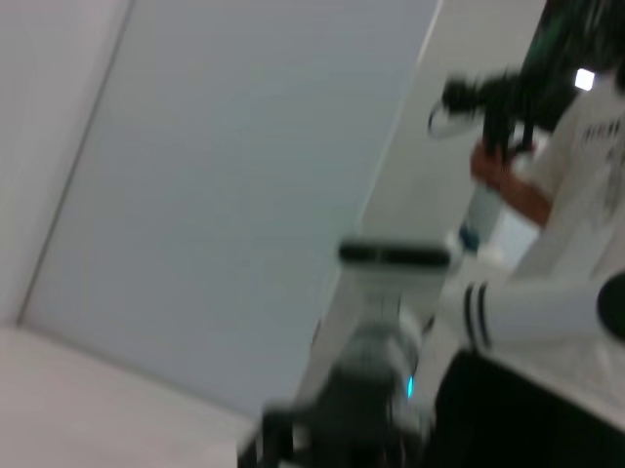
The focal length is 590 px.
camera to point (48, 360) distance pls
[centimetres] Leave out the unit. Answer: 72.6
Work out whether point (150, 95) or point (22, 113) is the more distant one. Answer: point (150, 95)
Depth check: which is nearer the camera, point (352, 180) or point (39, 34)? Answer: point (39, 34)
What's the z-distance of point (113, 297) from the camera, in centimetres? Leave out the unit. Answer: 80.7
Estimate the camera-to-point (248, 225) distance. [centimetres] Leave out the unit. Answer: 80.6
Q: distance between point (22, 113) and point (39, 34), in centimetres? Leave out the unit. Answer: 8.6
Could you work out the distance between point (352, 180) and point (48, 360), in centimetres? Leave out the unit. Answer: 44.4
